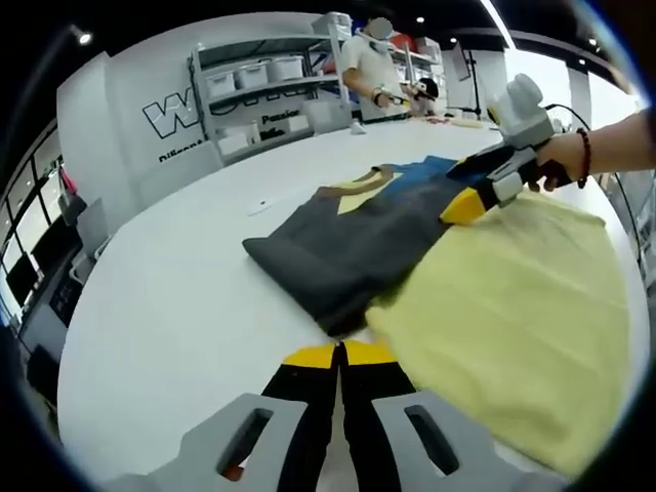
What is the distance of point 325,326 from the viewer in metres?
0.13

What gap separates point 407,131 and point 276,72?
1.62m

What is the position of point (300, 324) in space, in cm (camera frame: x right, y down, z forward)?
(-2.2, 5.4, 14.2)

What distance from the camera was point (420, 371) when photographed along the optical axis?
0.318 feet

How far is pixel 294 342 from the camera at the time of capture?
13.0cm

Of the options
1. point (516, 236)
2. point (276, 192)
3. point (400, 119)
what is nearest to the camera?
point (516, 236)

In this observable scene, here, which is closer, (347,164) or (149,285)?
(149,285)

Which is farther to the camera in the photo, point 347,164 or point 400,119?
point 400,119

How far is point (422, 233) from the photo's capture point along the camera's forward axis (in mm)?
193

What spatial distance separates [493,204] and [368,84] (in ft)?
4.40

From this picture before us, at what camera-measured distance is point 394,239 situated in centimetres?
19.0

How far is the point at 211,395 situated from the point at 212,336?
50 mm

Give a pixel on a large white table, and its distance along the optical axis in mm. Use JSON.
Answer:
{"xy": [174, 308], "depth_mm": 169}

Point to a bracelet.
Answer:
(586, 154)

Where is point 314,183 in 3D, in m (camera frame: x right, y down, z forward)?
(-0.032, -0.106, 0.363)

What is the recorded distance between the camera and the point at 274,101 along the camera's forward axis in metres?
2.20

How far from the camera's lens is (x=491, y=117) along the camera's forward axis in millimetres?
169

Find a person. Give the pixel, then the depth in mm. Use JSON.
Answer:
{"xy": [371, 67], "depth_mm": 1036}

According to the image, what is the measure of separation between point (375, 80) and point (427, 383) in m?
1.51

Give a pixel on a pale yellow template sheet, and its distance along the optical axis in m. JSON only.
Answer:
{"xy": [513, 308], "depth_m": 0.109}

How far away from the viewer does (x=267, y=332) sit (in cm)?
14.0
